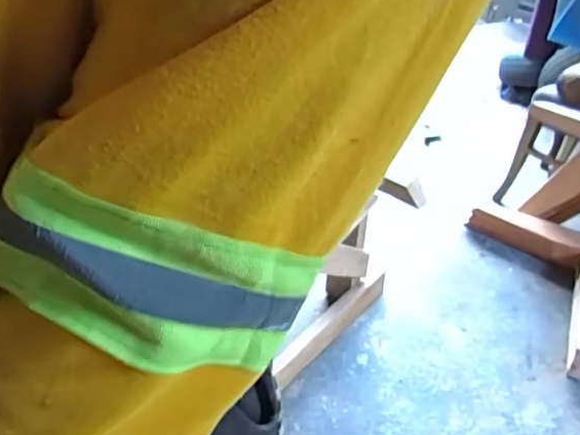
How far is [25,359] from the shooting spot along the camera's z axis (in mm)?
188

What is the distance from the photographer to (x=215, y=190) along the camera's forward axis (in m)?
0.16

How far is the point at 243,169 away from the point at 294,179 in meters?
0.01

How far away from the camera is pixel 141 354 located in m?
0.17

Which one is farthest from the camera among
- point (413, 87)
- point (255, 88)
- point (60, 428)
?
point (60, 428)

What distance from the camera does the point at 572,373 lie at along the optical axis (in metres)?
1.41

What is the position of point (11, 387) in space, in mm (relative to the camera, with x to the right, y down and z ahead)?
(-89, 56, 190)

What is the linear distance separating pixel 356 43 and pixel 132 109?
0.06m

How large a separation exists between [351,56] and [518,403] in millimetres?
1420

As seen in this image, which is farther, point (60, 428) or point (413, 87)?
point (60, 428)

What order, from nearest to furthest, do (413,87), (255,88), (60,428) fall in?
(255,88) → (413,87) → (60,428)

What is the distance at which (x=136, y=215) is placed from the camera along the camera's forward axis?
6.38 inches

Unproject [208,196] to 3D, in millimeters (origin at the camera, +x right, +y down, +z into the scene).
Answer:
(-22, -5, 163)

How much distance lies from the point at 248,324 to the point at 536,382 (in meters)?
1.44

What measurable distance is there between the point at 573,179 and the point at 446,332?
705 mm

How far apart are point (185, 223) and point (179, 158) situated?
0.80 inches

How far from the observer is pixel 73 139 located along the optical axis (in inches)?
6.04

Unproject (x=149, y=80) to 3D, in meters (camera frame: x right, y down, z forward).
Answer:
(-0.032, -0.031, 0.141)

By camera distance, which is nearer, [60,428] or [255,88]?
[255,88]

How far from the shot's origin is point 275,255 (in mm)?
178

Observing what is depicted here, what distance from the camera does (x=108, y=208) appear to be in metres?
0.16

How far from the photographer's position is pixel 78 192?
16.0 centimetres
